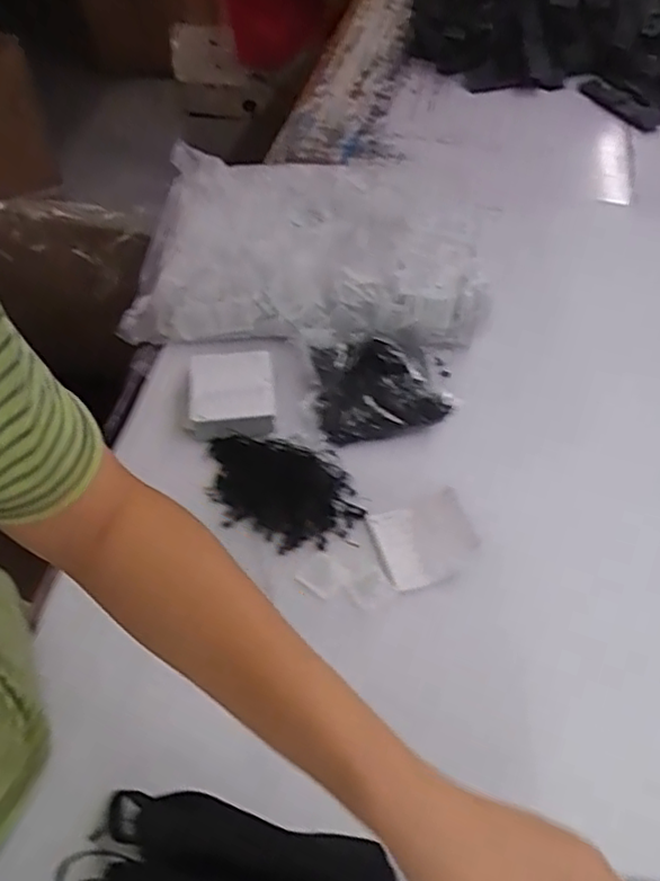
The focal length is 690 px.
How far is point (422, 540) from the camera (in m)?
0.697
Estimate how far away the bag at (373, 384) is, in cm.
79.6
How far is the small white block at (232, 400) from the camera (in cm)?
79.7
